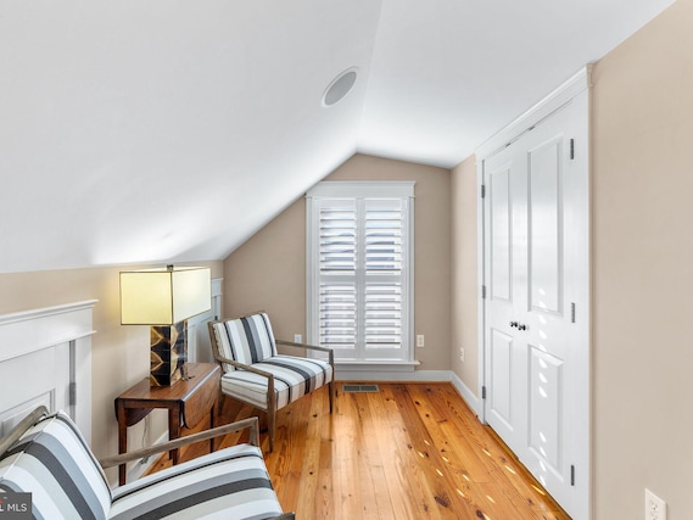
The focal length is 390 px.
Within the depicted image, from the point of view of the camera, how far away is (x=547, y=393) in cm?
214

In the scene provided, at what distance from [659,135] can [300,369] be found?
255 cm

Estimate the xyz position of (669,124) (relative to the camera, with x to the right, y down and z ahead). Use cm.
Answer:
(112, -47, 138)

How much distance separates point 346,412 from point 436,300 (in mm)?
1429

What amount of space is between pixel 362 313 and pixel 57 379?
2685 mm

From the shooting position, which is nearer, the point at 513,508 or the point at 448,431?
the point at 513,508

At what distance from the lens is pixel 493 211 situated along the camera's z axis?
111 inches

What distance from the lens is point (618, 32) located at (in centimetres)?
154

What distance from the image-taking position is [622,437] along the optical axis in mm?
1606

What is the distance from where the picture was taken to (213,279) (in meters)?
3.51

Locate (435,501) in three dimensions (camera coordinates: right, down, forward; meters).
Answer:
(0.47, 1.28, 2.07)

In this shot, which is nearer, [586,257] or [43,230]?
[43,230]

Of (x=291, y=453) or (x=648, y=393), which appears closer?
(x=648, y=393)

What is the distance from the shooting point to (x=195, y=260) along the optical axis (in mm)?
3077

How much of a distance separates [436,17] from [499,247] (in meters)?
1.61

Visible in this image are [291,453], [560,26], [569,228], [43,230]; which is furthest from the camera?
[291,453]

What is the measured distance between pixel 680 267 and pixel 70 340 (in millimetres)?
2304

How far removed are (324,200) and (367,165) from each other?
556 millimetres

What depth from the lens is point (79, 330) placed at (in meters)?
1.64

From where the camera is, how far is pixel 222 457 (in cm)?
160

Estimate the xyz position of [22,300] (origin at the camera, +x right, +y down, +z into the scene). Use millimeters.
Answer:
(-1154, 143, 1353)

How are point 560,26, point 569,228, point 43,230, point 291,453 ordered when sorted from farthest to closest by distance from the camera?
point 291,453 → point 569,228 → point 560,26 → point 43,230

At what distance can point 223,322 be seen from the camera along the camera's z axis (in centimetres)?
316
